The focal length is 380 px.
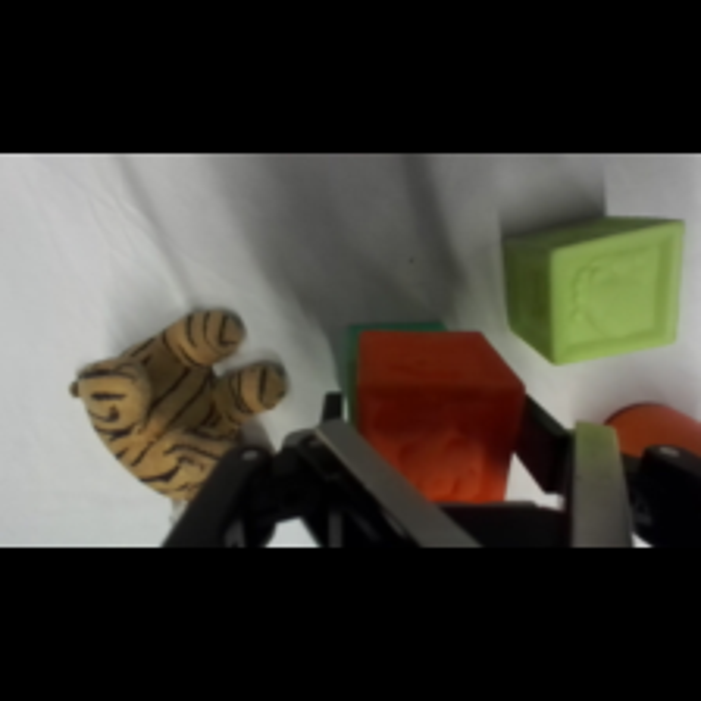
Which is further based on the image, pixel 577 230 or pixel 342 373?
pixel 342 373

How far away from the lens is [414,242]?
0.667 feet

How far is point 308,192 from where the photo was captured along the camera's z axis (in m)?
0.20

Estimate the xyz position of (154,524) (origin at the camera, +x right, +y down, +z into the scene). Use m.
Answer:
(-0.141, 0.121, 0.270)

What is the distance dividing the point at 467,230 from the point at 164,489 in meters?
0.21

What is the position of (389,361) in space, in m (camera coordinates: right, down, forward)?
(0.013, 0.002, 0.135)

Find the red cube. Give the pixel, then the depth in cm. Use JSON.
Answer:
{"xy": [439, 414], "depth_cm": 12.1}

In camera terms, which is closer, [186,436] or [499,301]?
[186,436]

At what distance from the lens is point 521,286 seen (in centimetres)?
18.9

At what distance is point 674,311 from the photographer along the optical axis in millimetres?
166

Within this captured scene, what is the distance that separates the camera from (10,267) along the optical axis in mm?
209

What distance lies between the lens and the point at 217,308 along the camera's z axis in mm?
216

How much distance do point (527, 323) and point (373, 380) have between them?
0.11 m

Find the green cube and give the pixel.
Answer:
[355, 355]

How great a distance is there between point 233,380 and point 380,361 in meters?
0.11

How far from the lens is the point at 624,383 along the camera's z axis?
0.23 m

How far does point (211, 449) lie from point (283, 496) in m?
0.07

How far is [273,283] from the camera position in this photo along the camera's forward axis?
0.692 feet

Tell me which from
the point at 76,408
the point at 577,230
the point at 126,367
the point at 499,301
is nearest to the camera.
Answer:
the point at 126,367
